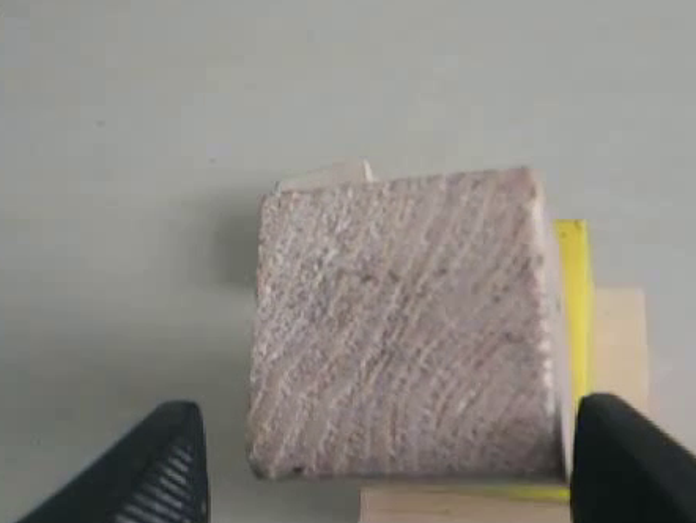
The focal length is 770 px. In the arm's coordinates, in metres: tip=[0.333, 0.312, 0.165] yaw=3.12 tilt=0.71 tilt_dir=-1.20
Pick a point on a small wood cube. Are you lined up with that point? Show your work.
Small wood cube: pixel (411, 356)
Spot straight below the gripper: (397, 459)
Gap right in the image: about 0.003 m
Gap up in the image: about 0.016 m
Image right, in the arm's axes = (cos(yaw), sin(yaw)) = (cos(3.12), sin(3.12)) = (-1.000, 0.022)
Image up, in the arm's axes = (-sin(yaw), cos(yaw)) = (-0.022, -1.000)
Move = gap right * image right + gap up * image up = 0.003 * (-1.000, 0.022) + 0.016 * (-0.022, -1.000) = (-0.003, -0.016) m
New position = tip + move = (0.333, 0.312) + (-0.003, -0.016) = (0.330, 0.296) m
Length of the move = sqrt((-0.003)^2 + (-0.016)^2) = 0.016 m
Lined up (within 0.02 m)? 0.016 < 0.02, so yes
